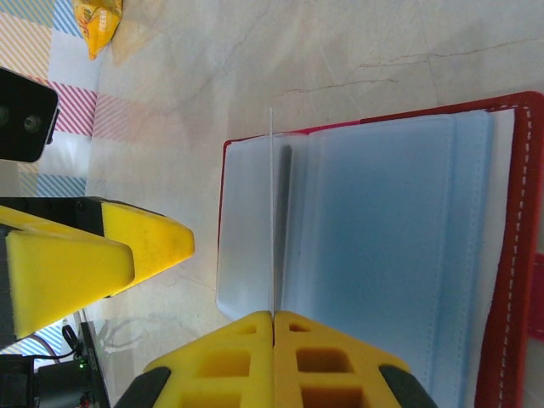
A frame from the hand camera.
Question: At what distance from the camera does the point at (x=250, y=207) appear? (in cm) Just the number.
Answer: 17.0

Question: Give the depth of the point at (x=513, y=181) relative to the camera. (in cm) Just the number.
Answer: 8.7

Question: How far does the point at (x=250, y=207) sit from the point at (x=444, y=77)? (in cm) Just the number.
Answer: 10.1

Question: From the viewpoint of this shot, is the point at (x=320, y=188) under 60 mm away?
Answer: Nope

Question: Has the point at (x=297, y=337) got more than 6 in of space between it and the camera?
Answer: Nope

